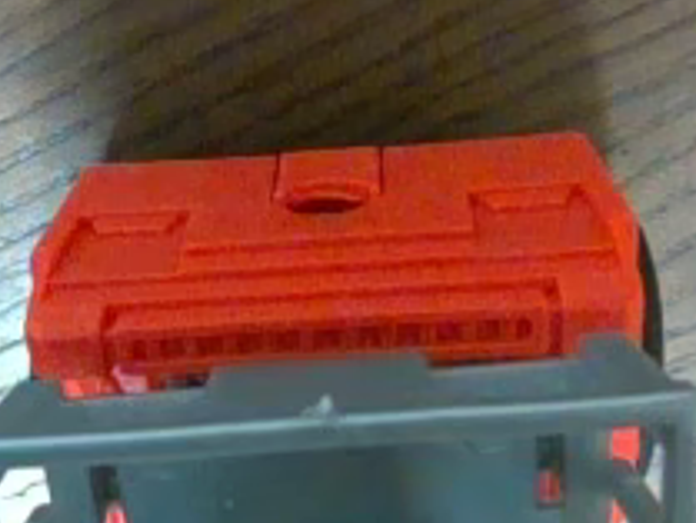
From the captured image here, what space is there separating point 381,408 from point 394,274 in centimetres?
1.8

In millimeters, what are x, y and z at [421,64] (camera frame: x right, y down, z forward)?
(8, -22, 123)

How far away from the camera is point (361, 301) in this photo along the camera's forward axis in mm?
79

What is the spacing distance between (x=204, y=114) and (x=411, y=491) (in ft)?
0.216

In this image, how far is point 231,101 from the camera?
124 mm

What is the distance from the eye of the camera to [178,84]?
4.85 inches

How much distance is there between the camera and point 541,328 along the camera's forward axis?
0.078 metres

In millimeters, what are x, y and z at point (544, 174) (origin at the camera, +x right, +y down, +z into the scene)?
(17, -7, 94)

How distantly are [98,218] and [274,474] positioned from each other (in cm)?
3.1

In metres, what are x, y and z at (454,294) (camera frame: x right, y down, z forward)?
(0.008, 0.003, 0.080)

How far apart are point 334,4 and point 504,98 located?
0.022 meters

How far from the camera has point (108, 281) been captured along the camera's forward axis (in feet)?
0.264

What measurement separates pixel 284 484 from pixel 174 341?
14mm

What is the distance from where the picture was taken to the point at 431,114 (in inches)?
4.93

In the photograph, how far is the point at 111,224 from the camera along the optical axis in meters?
0.089

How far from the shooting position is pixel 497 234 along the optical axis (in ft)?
0.283

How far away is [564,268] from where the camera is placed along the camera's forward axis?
0.082 meters
